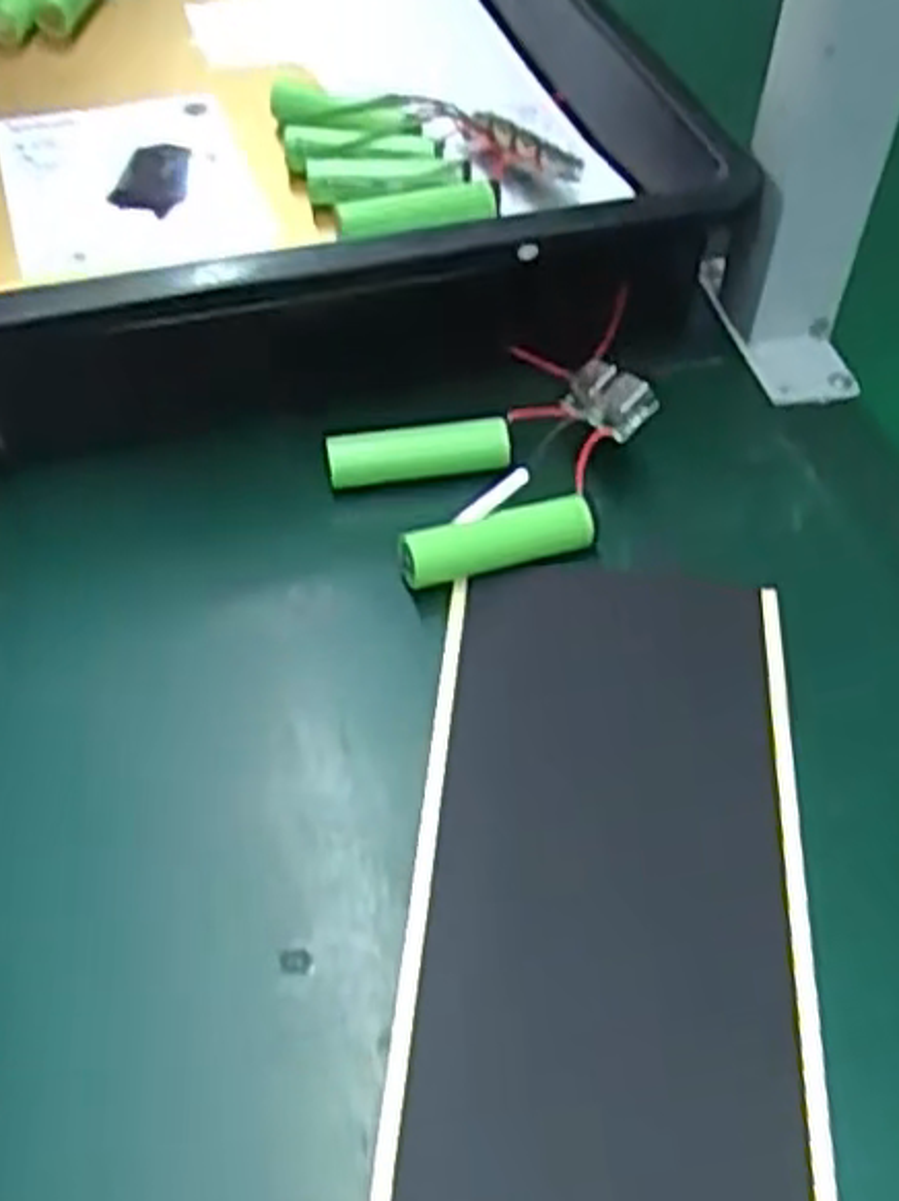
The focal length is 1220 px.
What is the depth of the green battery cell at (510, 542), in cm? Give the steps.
Edges: (403, 564), (594, 518)
True size ~ 6.6 cm
Size in the image = sqrt((594 - 403)**2 + (564 - 518)**2) = 196 px
Distance = focal length * true size / size in the image = 1220 * 6.6 / 196 = 41.1 cm
